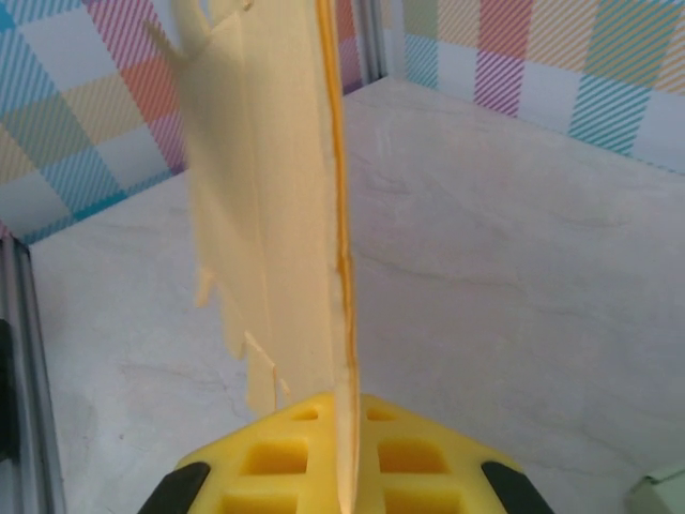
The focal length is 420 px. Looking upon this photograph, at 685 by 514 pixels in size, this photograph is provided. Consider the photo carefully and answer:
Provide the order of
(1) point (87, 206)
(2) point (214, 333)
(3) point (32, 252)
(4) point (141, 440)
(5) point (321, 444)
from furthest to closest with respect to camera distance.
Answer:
1. (1) point (87, 206)
2. (3) point (32, 252)
3. (2) point (214, 333)
4. (4) point (141, 440)
5. (5) point (321, 444)

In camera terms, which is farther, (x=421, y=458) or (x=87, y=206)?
(x=87, y=206)

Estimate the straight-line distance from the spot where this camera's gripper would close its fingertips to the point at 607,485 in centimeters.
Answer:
29.2

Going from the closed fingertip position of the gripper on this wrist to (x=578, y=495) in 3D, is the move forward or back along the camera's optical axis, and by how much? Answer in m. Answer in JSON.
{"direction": "forward", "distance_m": 0.192}

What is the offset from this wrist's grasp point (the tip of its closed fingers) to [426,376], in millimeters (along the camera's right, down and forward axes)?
(76, 68, 274)

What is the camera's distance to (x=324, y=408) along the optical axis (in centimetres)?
8.3

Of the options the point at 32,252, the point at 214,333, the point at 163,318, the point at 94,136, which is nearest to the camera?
the point at 214,333

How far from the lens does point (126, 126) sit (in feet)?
2.21

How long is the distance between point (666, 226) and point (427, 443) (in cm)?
49.9

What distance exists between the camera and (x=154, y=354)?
436mm

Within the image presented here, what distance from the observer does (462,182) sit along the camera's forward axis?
55.1 cm

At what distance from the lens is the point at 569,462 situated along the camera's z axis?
0.30 metres

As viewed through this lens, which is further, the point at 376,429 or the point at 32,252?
the point at 32,252

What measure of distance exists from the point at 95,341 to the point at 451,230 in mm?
421

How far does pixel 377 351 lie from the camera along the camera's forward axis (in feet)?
1.29

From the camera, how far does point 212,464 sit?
0.06m

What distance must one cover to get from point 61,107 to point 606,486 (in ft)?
2.52

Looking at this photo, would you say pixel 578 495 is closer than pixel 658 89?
Yes

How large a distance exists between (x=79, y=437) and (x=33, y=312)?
0.707 ft

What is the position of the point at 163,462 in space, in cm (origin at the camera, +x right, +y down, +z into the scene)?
(-14.7, 17.2, 35.3)

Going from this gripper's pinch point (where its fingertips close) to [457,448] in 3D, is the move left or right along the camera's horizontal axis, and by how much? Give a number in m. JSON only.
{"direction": "right", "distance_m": 0.018}

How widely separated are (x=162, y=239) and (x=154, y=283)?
0.282ft

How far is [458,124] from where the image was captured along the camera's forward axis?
658mm

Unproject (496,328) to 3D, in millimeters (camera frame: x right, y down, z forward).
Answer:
(147, 65, 389)

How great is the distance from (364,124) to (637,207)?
0.41 metres

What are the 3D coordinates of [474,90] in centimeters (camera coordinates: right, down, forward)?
(22.9, -28.0, 69.8)

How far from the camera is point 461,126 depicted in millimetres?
651
